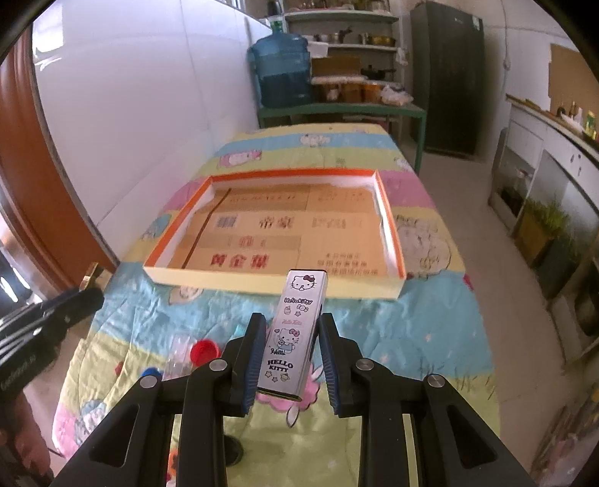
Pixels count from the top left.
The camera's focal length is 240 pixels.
I want the depth gap: how far behind the point at [114, 388] is the point at [369, 144] (meters)? Just the number.
0.391
How much distance lies between the point at [380, 206] and the point at [369, 144], point to point (meters)? Just the number.
0.305
How much more remote from the camera is the point at [432, 102] than the point at [418, 345] (meters)? Just the number.
1.309
